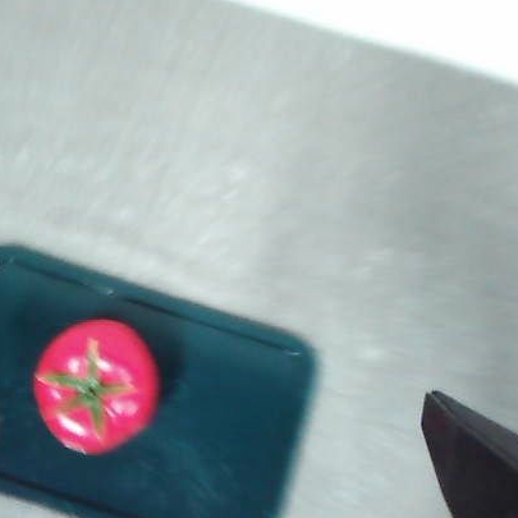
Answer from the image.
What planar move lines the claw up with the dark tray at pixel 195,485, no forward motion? Left: 1.0 cm / down: 20.2 cm.
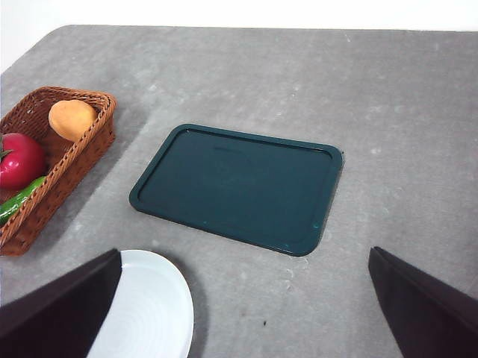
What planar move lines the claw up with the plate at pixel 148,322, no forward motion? Left: 10.4 cm / down: 20.2 cm.
